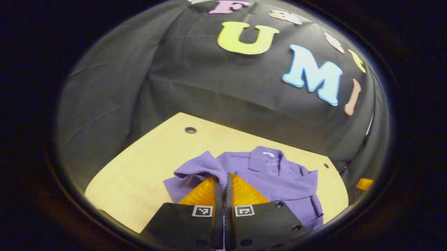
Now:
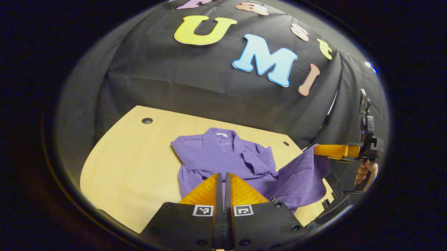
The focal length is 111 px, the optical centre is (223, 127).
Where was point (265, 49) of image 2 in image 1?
[313, 62]
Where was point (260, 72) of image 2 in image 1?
[311, 88]
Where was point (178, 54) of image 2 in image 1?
[224, 62]
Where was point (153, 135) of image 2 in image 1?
[195, 146]
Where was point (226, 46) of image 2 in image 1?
[274, 57]
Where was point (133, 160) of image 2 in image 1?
[168, 172]
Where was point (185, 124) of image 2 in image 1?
[231, 138]
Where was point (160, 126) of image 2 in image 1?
[204, 137]
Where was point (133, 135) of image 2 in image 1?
[172, 143]
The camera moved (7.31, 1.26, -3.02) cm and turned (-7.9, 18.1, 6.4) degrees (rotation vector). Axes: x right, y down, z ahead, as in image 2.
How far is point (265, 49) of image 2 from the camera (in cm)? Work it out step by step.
Same point in image 1: (313, 62)
Lens distortion: too large to triangulate
Depth by eye ≈ 46.9 cm
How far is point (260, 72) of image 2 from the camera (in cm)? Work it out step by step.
Same point in image 1: (311, 88)
Lens distortion: too large to triangulate
Depth by eye ≈ 55.8 cm
